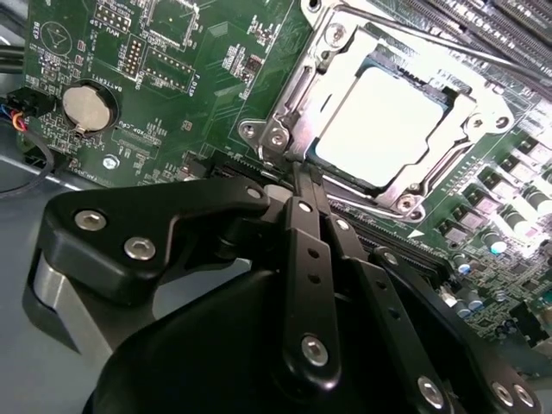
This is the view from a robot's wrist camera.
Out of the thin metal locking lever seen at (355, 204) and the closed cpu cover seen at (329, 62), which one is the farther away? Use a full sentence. In terms of distance to the camera, between the thin metal locking lever seen at (355, 204) and the closed cpu cover seen at (329, 62) the larger belongs to the thin metal locking lever.
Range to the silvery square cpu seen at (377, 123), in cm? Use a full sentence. The estimated depth of the silvery square cpu seen at (377, 123) from the camera is 14.0 cm.
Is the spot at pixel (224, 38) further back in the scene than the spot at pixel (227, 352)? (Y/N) Y.
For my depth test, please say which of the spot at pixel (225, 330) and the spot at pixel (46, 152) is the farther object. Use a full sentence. Given the spot at pixel (225, 330) and the spot at pixel (46, 152), the farther one from the lens is the spot at pixel (46, 152).
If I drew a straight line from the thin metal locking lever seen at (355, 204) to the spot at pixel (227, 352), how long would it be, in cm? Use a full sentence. Going straight from the thin metal locking lever seen at (355, 204) to the spot at pixel (227, 352) covers 12.0 cm.
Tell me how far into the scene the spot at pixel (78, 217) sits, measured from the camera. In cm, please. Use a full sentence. The depth of the spot at pixel (78, 217) is 7.1 cm.
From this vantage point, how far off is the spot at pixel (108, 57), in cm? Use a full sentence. From the lens, the spot at pixel (108, 57) is about 13.9 cm away.
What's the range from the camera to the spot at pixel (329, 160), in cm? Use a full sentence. Measured from the camera, the spot at pixel (329, 160) is 15.1 cm away.
